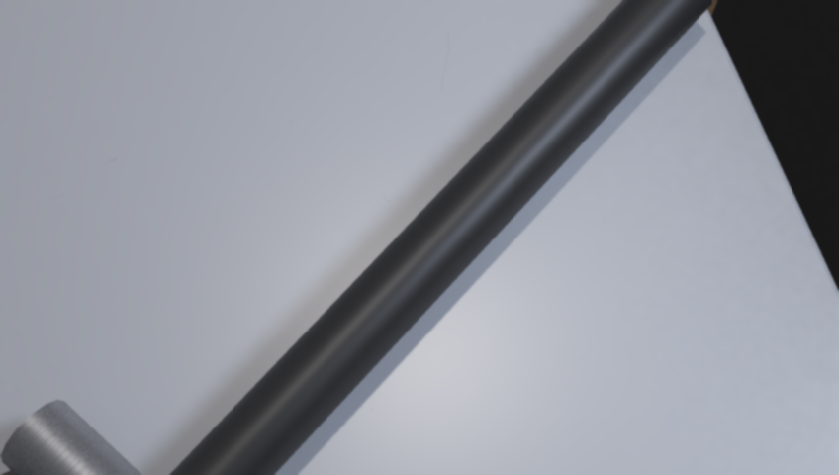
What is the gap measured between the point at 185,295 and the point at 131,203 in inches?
1.57

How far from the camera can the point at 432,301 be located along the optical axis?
46.9 centimetres

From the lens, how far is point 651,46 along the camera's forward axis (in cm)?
49.4

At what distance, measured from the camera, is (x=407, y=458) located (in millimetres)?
468

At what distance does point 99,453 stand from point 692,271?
0.683 feet

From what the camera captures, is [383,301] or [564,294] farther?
[564,294]

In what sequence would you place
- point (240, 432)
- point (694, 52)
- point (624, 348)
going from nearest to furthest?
1. point (240, 432)
2. point (624, 348)
3. point (694, 52)

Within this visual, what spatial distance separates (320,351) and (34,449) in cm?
9.4

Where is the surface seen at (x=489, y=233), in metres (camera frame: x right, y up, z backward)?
(0.023, 0.001, -0.473)

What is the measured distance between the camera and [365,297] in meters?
0.459

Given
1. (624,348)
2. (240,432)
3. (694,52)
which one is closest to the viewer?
(240,432)

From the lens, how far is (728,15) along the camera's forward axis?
83.2cm

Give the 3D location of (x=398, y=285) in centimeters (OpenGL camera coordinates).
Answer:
(-0.7, -1.6, -46.0)

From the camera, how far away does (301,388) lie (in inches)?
17.63

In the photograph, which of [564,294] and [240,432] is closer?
[240,432]

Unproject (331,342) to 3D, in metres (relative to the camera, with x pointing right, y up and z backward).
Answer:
(-0.028, -0.034, -0.453)

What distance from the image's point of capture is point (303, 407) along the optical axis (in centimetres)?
44.8

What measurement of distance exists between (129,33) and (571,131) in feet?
0.551

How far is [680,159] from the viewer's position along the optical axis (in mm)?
506

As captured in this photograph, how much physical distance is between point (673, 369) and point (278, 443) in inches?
5.36

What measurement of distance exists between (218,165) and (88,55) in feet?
0.216

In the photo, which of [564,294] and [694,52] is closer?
[564,294]

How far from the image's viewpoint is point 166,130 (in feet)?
1.668
